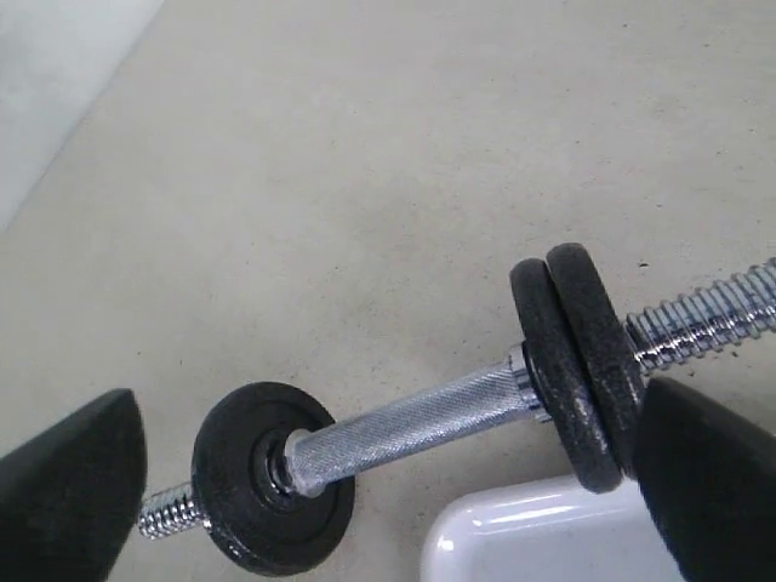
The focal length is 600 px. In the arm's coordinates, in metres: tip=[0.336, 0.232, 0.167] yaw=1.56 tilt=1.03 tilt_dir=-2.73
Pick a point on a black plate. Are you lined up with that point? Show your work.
Black plate: at (600, 353)
Going straight down, the gripper lands at: (621, 538)
Gap right in the picture ≈ 0.032 m, after correcting for the viewing angle (in raw pixels, the point is left of the landing spot)
Gap up in the picture ≈ 0.029 m
Picture right, in the arm's axes = (cos(yaw), sin(yaw)) = (cos(1.56), sin(1.56)) = (0.011, 1.000)
Picture up, in the arm's axes = (-sin(yaw), cos(yaw)) = (-1.000, 0.011)
Move = gap right × picture right + gap up × picture up = 0.032 × (0.011, 1.000) + 0.029 × (-1.000, 0.011) = (-0.029, 0.032) m
Target = tip + move = (0.336, 0.232) + (-0.029, 0.032) = (0.307, 0.264) m
Length of the move = √((-0.029)² + 0.032²) = 0.043 m
Lined up (within 0.02 m)? 0.043 ≥ 0.02, so no
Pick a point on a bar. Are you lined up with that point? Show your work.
Bar: at (403, 424)
Going straight down, the gripper lands at: (621, 538)
Gap right in the picture ≈ -0.044 m
Gap up in the picture ≈ 0.028 m
Picture right, in the arm's axes = (cos(yaw), sin(yaw)) = (cos(1.56), sin(1.56)) = (0.011, 1.000)
Picture up, in the arm's axes = (-sin(yaw), cos(yaw)) = (-1.000, 0.011)
Move = gap right × picture right + gap up × picture up = -0.044 × (0.011, 1.000) + 0.028 × (-1.000, 0.011) = (-0.028, -0.044) m
Target = tip + move = (0.336, 0.232) + (-0.028, -0.044) = (0.308, 0.188) m
Length of the move = √((-0.028)² + (-0.044)²) = 0.052 m
Lined up (within 0.02 m)? 0.052 ≥ 0.02, so no
